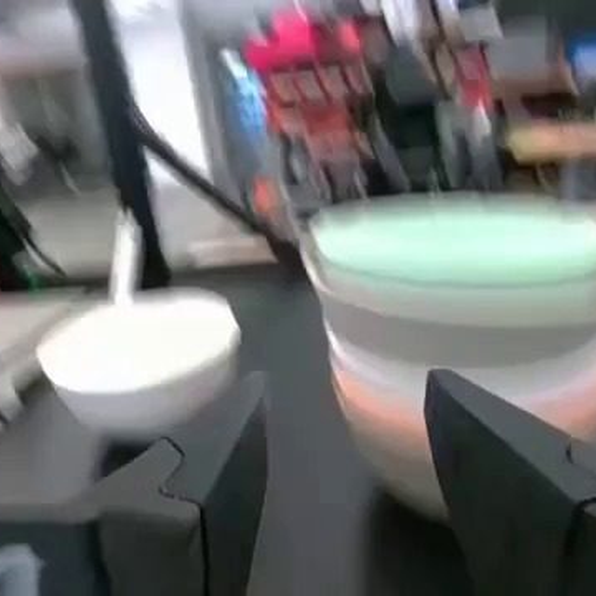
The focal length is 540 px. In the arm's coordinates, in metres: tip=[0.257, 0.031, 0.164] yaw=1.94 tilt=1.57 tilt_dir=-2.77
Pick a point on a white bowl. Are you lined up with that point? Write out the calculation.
White bowl: at (136, 361)
Spot straight below the gripper: below the picture
Error right in the picture: about -0.173 m
Error up in the picture: about 0.329 m
Picture right, in the arm's axes = (cos(yaw), sin(yaw)) = (cos(1.94), sin(1.94)) = (-0.361, 0.933)
Picture up, in the arm's axes = (-sin(yaw), cos(yaw)) = (-0.933, -0.361)
Move = error right * picture right + error up * picture up = -0.173 * (-0.361, 0.933) + 0.329 * (-0.933, -0.361) = (-0.245, -0.280) m
Target = tip + move = (0.257, 0.031) + (-0.245, -0.280) = (0.012, -0.249) m
Length of the move = sqrt((-0.245)^2 + (-0.280)^2) = 0.372 m
Lined up (within 0.02 m)? 0.372 >= 0.02, so no
